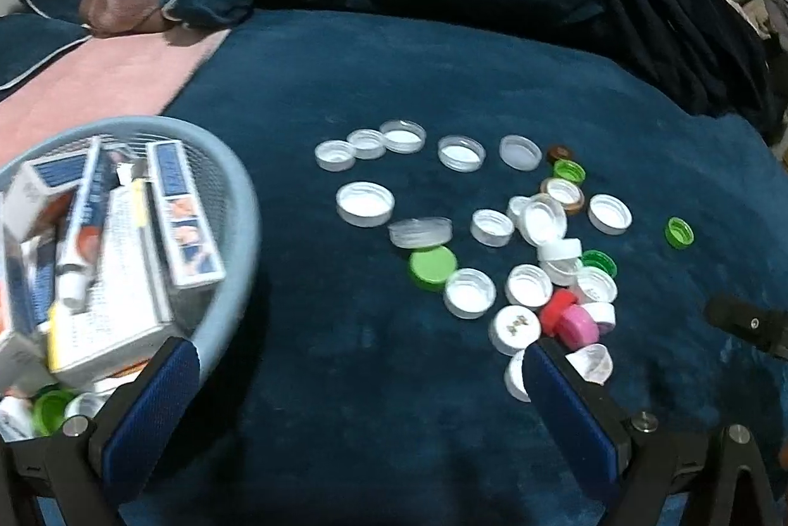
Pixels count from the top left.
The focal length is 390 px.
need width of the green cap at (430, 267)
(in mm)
27 millimetres
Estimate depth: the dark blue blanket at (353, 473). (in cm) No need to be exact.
17 centimetres
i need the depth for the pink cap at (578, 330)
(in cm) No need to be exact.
20 centimetres
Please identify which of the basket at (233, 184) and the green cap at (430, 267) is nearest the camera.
the basket
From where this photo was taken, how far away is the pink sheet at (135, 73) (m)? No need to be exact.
0.49 metres
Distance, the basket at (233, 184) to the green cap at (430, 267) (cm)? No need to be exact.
13 centimetres
